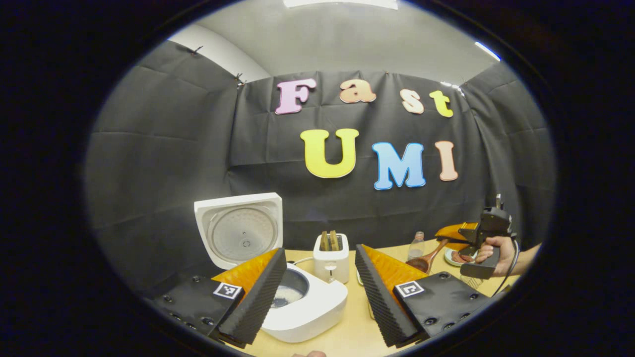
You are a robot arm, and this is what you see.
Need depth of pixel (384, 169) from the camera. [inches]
35.6 inches.
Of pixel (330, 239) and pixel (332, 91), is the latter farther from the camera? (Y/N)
Y.
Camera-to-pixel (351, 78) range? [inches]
36.2 inches.
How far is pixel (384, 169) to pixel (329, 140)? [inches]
15.4 inches.
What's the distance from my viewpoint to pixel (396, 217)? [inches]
35.4 inches.
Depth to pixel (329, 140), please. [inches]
37.1 inches.
